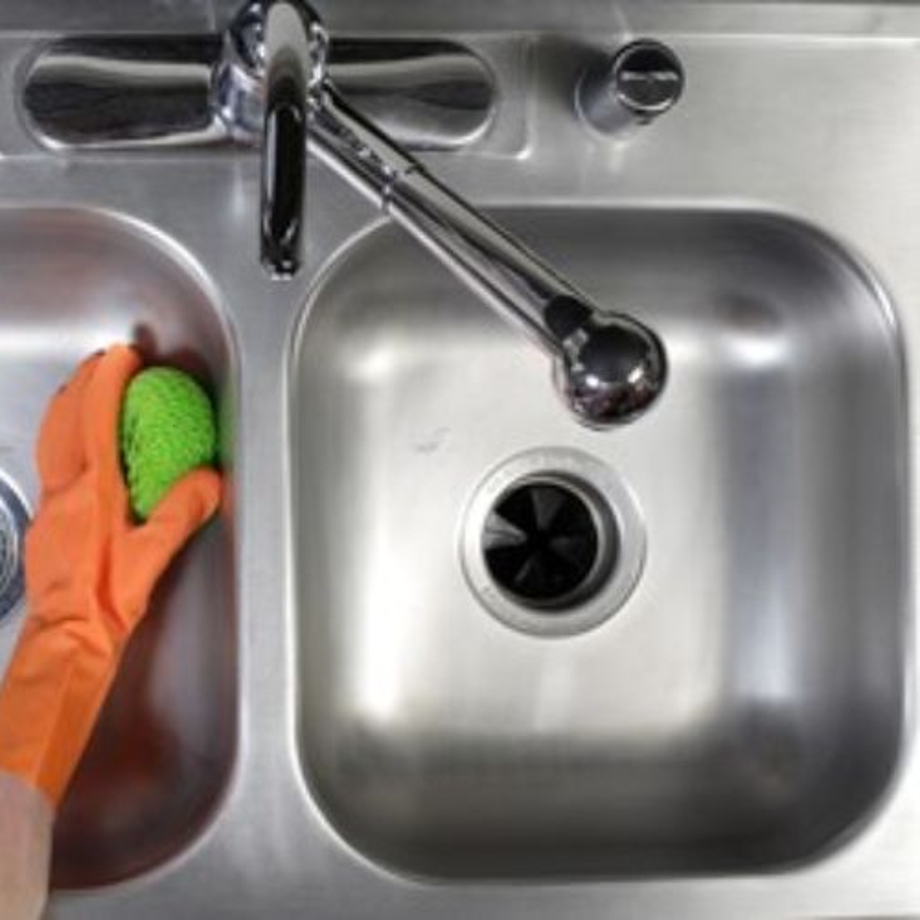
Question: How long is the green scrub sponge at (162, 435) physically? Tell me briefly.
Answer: 0.3 feet, roughly.

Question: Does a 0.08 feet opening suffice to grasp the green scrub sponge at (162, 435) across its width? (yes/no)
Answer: no

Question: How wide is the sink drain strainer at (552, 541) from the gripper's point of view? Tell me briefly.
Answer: Approximately 0.4 feet.

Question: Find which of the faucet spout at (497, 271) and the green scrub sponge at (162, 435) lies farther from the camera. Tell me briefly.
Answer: I think the green scrub sponge.

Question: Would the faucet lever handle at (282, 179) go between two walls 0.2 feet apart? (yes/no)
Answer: yes

